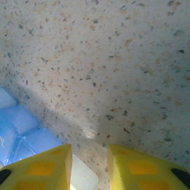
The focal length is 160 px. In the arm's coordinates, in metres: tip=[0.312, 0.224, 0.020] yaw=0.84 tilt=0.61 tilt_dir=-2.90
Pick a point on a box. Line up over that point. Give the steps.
Box: at (11, 123)
Spot straight below the gripper: (97, 144)
Error right in the picture ≈ -0.055 m
Error up in the picture ≈ 0.011 m
Picture right, in the arm's axes = (cos(yaw), sin(yaw)) = (cos(0.84), sin(0.84)) = (0.667, 0.745)
Picture up, in the arm's axes = (-sin(yaw), cos(yaw)) = (-0.745, 0.667)
Move = error right · picture right + error up · picture up = -0.055 · (0.667, 0.745) + 0.011 · (-0.745, 0.667) = (-0.045, -0.034) m
New position = tip + move = (0.312, 0.224) + (-0.045, -0.034) = (0.267, 0.190) m
Distance to move = √((-0.045)² + (-0.034)²) = 0.056 m
Lined up before moving (within 0.02 m)? 0.056 ≥ 0.02, so no
